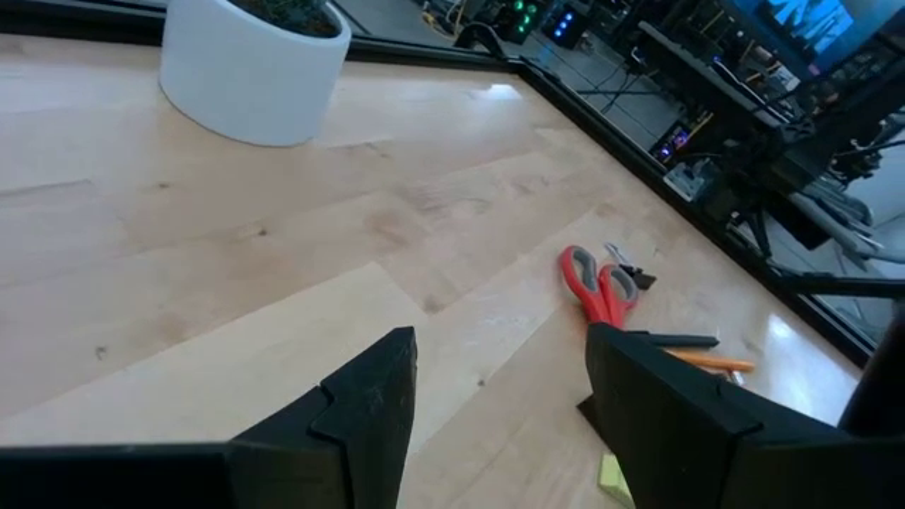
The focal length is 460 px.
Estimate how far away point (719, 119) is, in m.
1.104
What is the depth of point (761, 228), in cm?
65.4
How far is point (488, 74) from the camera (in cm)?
63.0
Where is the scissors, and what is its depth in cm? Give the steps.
Pixel: (604, 290)
Edges: (562, 272), (632, 307)
Apparent span = √((632 − 562)² + (307 − 272)²) = 78 px
Real span ≈ 6.3 cm
Depth = focal length × real span ÷ apparent span = 460 × 6.3 ÷ 78 = 37.2 cm
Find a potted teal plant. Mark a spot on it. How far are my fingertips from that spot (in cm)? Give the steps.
Where the fingertips would meet: pixel (498, 339), depth ≈ 11.0 cm
Potted teal plant: pixel (252, 57), depth ≈ 23.8 cm
Ahead = object depth − fingertip depth = 23.8 − 11.0 = 12.8 cm
Right of the fingertips ≈ -11.7 cm
Down from the fingertips ≈ -12.5 cm
Distance = √(ahead² + right² + down²) = √(12.8² + (-11.7)² + (-12.5)²) = 21.4 cm
